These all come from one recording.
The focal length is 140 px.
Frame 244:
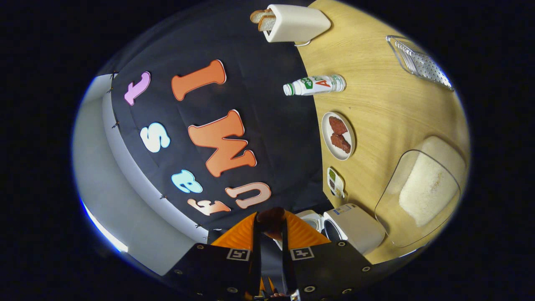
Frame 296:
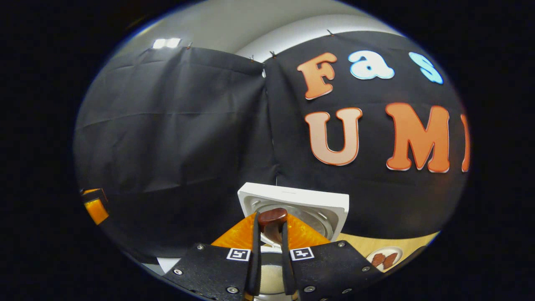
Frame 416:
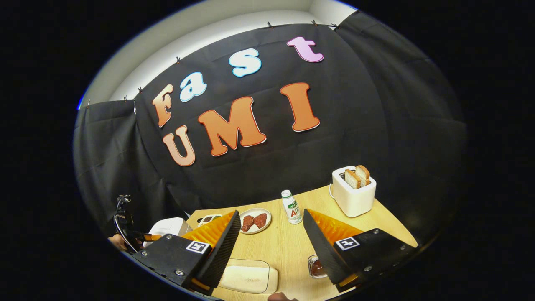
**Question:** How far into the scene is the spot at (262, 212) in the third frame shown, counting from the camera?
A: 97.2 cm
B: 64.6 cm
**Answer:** B

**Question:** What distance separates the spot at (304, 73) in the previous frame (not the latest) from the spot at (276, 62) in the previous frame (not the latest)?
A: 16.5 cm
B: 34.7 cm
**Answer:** B

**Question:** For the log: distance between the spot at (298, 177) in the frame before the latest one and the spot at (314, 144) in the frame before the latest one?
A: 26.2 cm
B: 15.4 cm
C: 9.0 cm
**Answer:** A

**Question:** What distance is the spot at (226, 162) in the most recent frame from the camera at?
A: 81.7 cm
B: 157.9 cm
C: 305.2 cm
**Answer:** A

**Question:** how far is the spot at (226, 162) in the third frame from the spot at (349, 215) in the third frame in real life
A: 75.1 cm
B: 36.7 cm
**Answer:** A

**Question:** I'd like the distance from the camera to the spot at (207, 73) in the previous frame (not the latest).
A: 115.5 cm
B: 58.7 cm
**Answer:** B

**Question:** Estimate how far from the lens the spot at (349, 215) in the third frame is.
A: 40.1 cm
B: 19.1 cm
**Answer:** A

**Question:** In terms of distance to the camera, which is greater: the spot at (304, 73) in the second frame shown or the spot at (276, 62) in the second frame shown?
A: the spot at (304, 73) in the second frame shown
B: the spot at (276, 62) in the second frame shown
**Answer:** B

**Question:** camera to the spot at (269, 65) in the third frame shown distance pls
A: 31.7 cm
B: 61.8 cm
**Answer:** B

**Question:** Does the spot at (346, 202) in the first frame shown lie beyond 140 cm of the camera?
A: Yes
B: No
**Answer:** B

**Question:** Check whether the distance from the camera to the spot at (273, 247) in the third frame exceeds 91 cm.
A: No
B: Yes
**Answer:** A

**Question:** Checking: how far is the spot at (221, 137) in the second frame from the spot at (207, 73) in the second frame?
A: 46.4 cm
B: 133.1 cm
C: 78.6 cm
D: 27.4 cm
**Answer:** A

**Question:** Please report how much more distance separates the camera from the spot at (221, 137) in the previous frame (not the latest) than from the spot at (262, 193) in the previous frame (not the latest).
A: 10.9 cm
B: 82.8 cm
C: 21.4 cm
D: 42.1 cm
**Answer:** D

